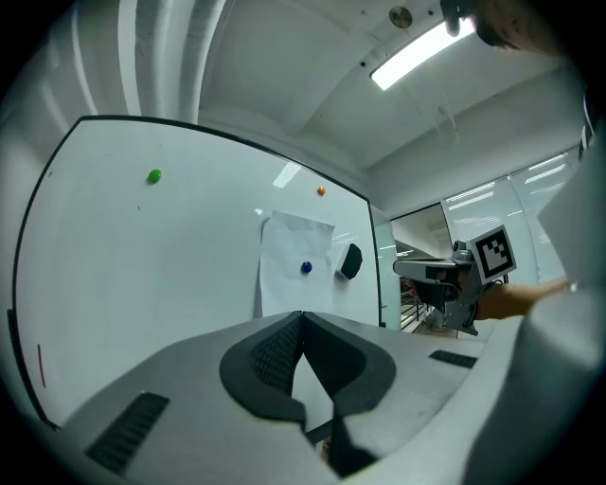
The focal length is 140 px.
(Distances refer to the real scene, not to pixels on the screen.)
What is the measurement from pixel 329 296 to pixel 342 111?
2324 mm

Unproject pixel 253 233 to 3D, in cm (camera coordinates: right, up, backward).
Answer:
(-11.4, 2.1, -31.2)

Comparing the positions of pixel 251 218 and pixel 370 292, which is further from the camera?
pixel 370 292

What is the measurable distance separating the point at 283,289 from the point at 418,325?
4.804 metres

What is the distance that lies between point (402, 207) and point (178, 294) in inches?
112.87

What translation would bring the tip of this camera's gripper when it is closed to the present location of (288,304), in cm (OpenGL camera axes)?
(-4.4, -9.1, -20.7)

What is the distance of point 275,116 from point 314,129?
0.635m

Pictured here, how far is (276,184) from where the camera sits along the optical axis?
14.86 inches

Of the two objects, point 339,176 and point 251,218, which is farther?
point 339,176

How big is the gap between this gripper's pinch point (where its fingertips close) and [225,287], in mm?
219

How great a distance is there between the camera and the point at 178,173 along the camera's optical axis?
237 mm

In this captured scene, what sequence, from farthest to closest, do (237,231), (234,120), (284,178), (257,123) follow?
(257,123) > (234,120) > (284,178) > (237,231)

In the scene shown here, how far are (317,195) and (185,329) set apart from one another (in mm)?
488

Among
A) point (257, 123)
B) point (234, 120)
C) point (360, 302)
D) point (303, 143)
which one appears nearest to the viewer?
point (360, 302)

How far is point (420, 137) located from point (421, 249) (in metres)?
2.000

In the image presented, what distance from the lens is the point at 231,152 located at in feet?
1.044

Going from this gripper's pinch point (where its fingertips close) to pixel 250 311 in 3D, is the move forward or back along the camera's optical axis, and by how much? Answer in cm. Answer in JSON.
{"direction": "forward", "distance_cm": 15.9}

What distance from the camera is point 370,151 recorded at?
7.105ft

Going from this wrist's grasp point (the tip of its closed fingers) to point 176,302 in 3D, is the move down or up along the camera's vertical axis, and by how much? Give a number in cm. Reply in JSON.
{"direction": "down", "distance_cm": 5.5}

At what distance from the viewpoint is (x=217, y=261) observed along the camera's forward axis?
0.256m

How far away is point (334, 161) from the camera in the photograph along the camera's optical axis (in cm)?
211.6

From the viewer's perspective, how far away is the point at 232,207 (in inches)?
11.66

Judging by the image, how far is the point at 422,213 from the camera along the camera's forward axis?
2047mm

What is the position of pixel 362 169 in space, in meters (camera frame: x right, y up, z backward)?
(1.177, 1.485, -2.577)

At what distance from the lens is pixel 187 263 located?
224mm

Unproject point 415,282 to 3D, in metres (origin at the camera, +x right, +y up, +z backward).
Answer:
(0.203, -0.073, -0.217)

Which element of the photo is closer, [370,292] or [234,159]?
[234,159]
